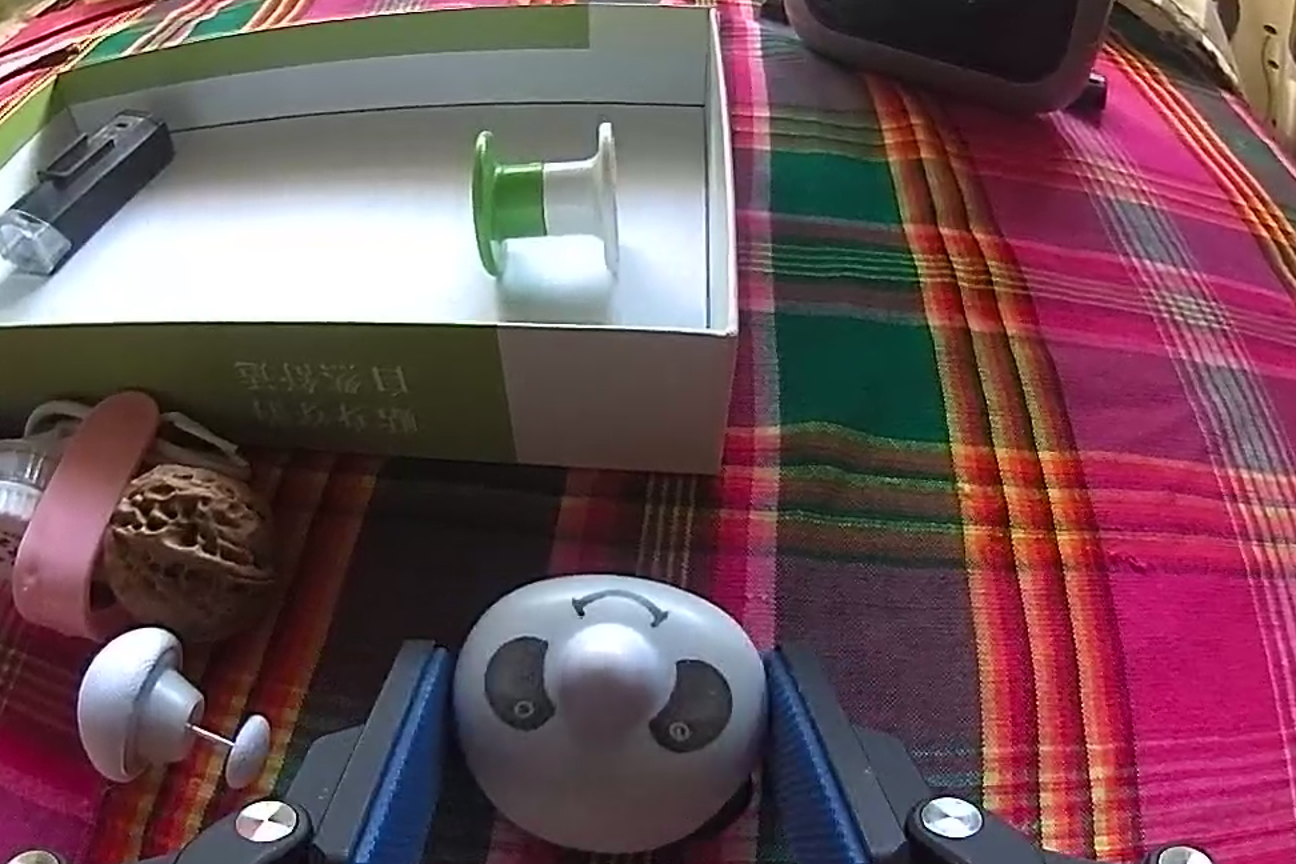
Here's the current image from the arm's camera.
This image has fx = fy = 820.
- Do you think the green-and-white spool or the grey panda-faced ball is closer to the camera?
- The grey panda-faced ball.
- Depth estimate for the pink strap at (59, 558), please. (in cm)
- 11.9 centimeters.
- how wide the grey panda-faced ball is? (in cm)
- 4.3 centimeters.
